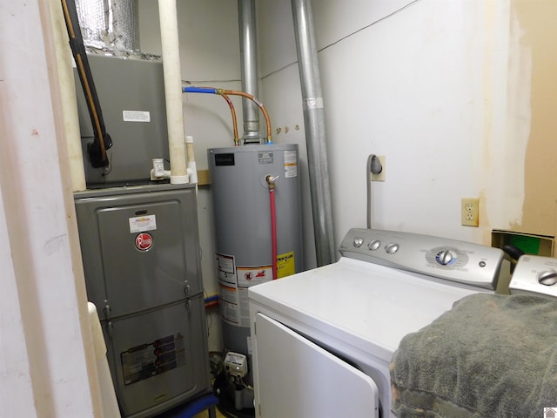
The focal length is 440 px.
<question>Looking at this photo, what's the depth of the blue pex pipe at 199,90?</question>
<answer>224 centimetres</answer>
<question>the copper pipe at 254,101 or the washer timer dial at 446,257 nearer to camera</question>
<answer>the washer timer dial</answer>
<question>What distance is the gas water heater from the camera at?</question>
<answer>211 centimetres</answer>
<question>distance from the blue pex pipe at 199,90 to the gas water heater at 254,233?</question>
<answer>79 centimetres</answer>
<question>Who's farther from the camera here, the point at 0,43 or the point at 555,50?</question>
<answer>the point at 555,50</answer>
